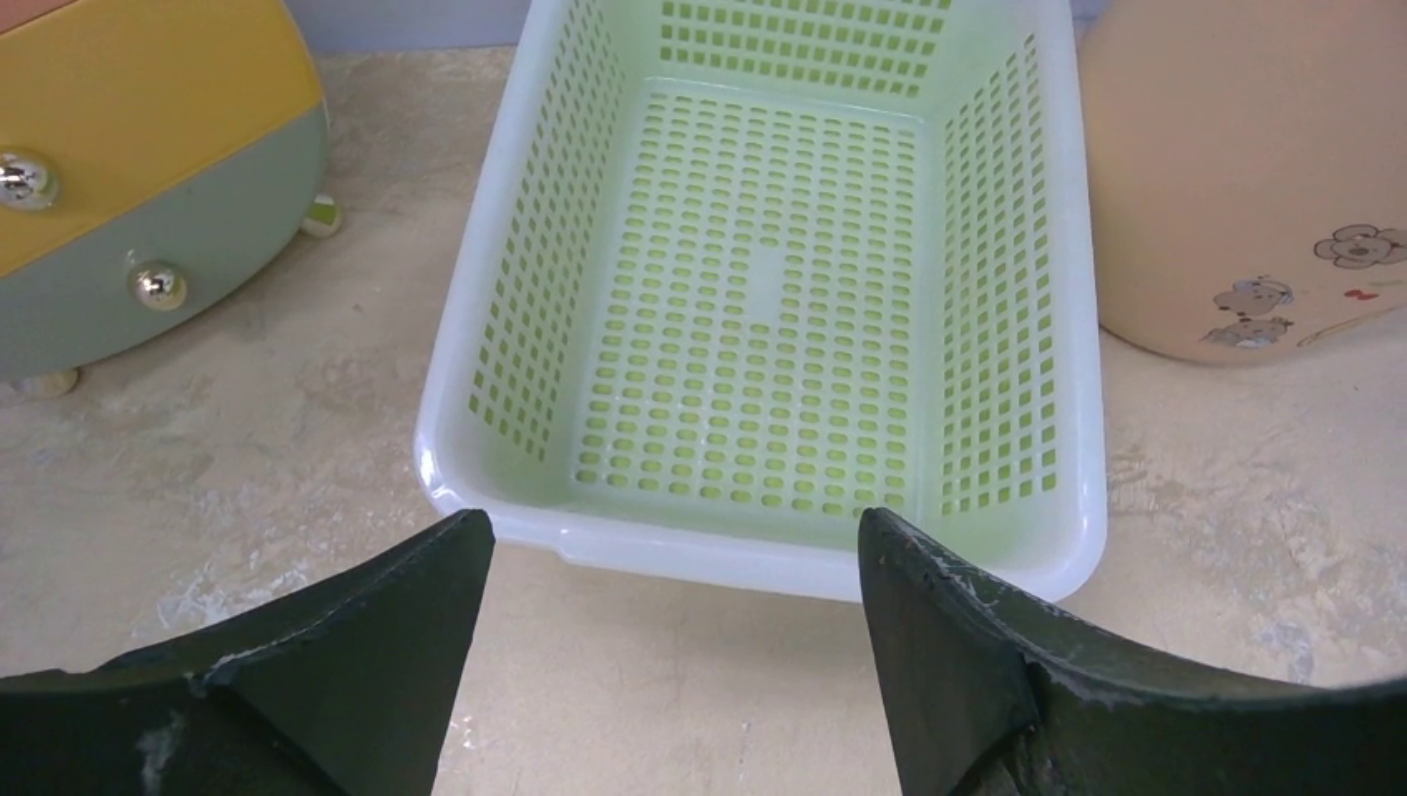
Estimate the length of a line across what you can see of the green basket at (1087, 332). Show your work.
True span ~ 27.0 cm
Opposite edges: (447, 300), (1095, 300)
Span in pixels = 1095 - 447 = 648 px
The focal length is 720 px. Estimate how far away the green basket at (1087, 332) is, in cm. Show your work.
Depth = focal length * true span / span in pixels = 720 * 27.0 / 648 = 30.0 cm
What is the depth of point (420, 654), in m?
0.109
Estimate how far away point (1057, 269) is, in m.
0.313
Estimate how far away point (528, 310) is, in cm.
32.8
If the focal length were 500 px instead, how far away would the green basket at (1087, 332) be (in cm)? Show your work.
Depth = focal length * true span / span in pixels = 500 * 27.0 / 648 = 20.8 cm
